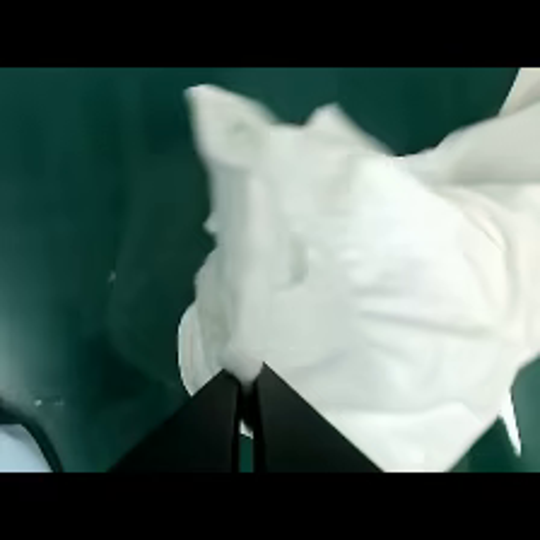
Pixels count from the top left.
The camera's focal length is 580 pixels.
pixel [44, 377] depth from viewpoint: 366 mm
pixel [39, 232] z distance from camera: 361 mm
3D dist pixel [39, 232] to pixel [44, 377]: 91 mm
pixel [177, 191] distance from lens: 387 mm
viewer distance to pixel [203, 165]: 393 mm
